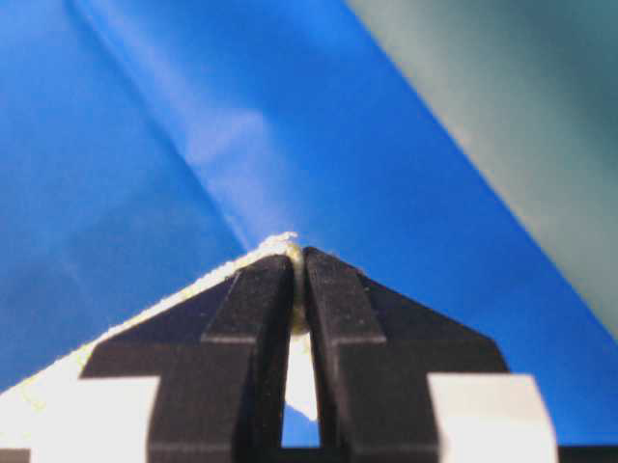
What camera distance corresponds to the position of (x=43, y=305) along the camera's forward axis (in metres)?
0.299

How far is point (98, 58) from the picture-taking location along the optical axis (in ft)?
1.141

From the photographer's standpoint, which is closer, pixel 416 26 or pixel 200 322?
pixel 200 322

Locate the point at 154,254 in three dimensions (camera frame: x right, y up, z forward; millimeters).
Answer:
(-74, -7, 306)

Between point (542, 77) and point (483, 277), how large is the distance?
0.114 m

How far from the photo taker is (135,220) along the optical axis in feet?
1.023

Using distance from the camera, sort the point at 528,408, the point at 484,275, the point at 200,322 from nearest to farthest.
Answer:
the point at 528,408 → the point at 200,322 → the point at 484,275

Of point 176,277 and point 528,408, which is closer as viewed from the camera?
point 528,408

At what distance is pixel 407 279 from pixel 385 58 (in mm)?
124

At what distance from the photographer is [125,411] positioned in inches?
2.78

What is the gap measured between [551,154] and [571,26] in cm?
8.0

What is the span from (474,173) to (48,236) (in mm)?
215

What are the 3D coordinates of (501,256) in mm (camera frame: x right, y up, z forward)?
(95, -8, 303)

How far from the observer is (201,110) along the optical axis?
1.087 feet

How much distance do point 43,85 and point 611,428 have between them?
1.088 feet

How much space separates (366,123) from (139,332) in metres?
0.254

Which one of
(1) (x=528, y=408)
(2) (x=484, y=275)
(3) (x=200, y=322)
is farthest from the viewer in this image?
(2) (x=484, y=275)

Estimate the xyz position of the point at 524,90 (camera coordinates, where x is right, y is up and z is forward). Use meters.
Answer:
(0.114, 0.078, 0.326)

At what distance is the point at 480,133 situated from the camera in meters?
0.322

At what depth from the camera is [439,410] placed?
0.236 ft

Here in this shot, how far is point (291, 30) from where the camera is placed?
13.71 inches

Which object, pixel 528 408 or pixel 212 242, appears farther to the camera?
pixel 212 242

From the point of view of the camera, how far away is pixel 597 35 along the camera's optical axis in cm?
34.1
